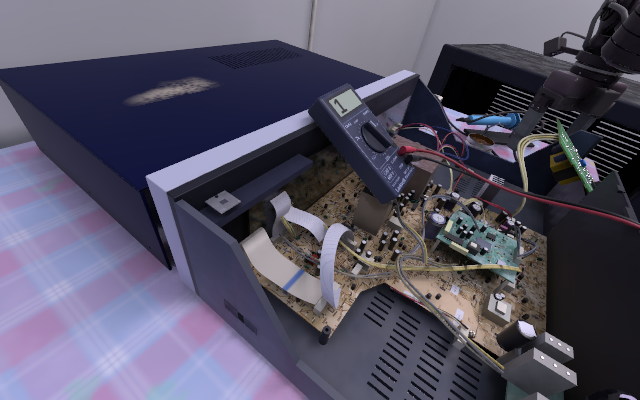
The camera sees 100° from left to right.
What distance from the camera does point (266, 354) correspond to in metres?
0.220

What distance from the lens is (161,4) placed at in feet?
1.601

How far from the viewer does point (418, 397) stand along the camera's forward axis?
219mm

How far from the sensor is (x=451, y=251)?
0.328 metres

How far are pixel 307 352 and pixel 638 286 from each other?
259mm

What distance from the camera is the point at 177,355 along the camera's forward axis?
0.223 meters

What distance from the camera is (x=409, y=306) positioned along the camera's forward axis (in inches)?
10.96

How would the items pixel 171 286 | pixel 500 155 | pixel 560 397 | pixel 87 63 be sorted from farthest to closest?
pixel 500 155, pixel 87 63, pixel 171 286, pixel 560 397

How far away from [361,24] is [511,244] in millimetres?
1064

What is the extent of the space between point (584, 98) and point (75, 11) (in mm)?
795

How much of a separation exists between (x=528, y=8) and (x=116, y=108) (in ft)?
6.391

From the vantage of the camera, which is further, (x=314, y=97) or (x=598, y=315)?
(x=314, y=97)

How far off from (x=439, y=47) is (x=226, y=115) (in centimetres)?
186.3

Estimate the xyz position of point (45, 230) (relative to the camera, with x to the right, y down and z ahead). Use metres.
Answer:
(-0.299, 0.033, 0.292)

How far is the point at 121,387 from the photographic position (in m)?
0.202

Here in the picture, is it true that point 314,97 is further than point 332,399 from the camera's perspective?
Yes

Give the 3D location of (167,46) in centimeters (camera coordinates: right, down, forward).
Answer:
(-30.1, -30.3, 52.9)

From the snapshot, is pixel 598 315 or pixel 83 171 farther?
pixel 83 171

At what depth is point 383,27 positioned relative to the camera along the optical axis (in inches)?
48.33

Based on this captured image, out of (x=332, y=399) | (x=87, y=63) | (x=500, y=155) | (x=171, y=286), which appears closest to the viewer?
(x=332, y=399)

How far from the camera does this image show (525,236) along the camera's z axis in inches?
14.57

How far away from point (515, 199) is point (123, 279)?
57.0 centimetres

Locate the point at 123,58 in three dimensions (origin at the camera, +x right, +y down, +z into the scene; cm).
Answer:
(-29.8, -21.4, 40.6)
